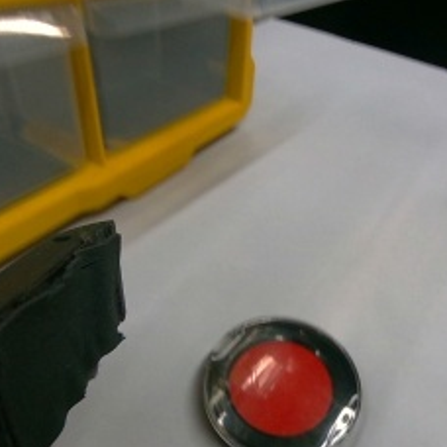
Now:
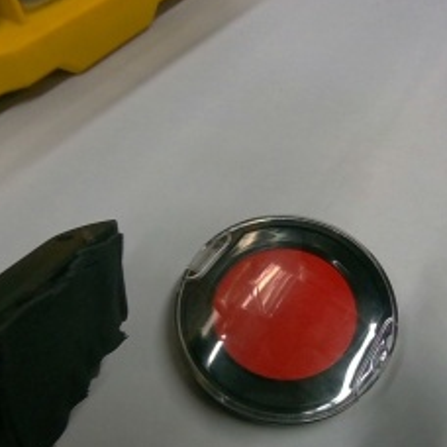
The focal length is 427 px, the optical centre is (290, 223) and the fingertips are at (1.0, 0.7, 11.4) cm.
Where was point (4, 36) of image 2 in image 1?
[89, 174]
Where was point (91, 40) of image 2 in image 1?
[145, 176]
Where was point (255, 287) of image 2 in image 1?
[261, 367]
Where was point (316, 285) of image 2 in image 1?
[304, 368]
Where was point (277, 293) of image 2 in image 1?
[276, 372]
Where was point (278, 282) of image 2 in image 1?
[277, 364]
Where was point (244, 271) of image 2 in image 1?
[253, 355]
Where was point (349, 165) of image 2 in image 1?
[332, 282]
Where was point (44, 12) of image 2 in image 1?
[118, 158]
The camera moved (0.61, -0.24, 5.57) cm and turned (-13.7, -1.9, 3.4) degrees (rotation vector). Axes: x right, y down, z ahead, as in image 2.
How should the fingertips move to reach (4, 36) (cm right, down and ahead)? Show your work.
Same point in image 1: (89, 174)
Lens distortion: small
Without the rotation = (89, 174) rotated by (13.7, 1.9, -3.4) degrees = (90, 80)
Disparity in x = 90 - 4 = 86 px
Pixels from centre = 90 - 290 = -200 px
Depth = (focal length * move right - pixels from centre * move ahead) / disparity = (427 * 0.61 - (-200) * 5.57) / 86 = (260.47 - (-1114)) / 86 = 1374.47 / 86 = 16.0 cm
Right of the camera: about -10.9 cm
Down from the camera: about -7.1 cm
From the fingertips = (right, down, depth) - fingertips = (-10.9, -7.1, 16.0) - (1.0, 0.7, 11.4) = (-11.9, -7.8, 4.6) cm
Would closing now pinch that exact spot? no
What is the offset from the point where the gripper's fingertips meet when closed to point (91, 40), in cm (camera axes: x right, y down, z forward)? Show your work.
Same point in image 1: (145, 176)
Lens distortion: small
Without the rotation = (145, 176) rotated by (13.7, 1.9, -3.4) degrees = (147, 78)
Disparity in x = 147 - 91 = 56 px
Pixels from centre = 147 - 290 = -143 px
Depth = (focal length * move right - pixels from centre * move ahead) / disparity = (427 * 0.61 - (-143) * 5.57) / 56 = (260.47 - (-796.51)) / 56 = 1056.98 / 56 = 18.9 cm
Right of the camera = (x - centre x) * depth / focal length = (91 - 290) * 18.9 / 427 = -8.8 cm
Down from the camera = (y - centre y) * depth / focal length = (40 - 223) * 18.9 / 427 = -8.1 cm
From the fingertips = (right, down, depth) - fingertips = (-8.8, -8.1, 18.9) - (1.0, 0.7, 11.4) = (-9.8, -8.8, 7.5) cm
Would closing now pinch that exact spot? no
